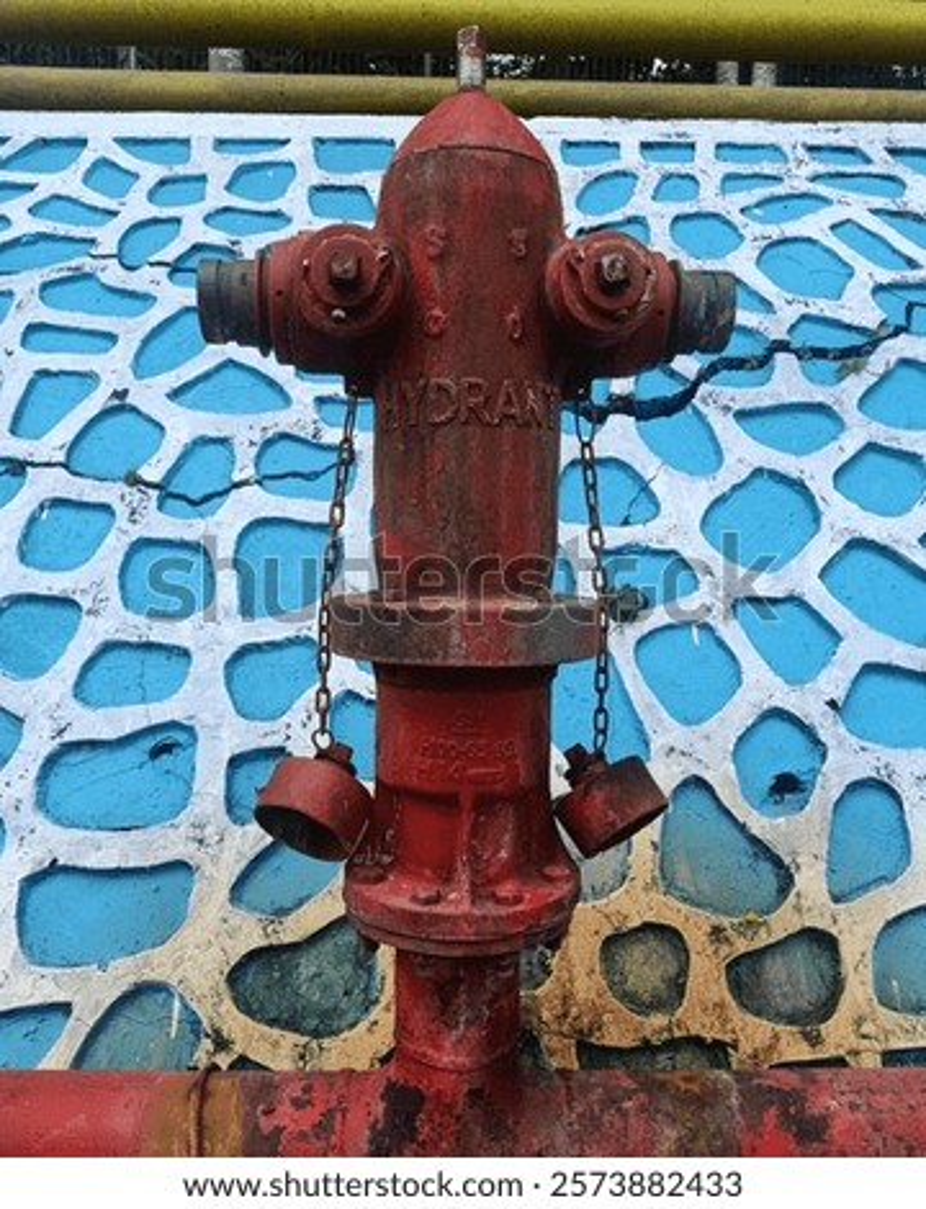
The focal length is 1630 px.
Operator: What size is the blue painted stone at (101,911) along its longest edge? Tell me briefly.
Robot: around 0.18m
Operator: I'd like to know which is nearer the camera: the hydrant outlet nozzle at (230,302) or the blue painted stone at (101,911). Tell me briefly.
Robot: The hydrant outlet nozzle is nearer the lens.
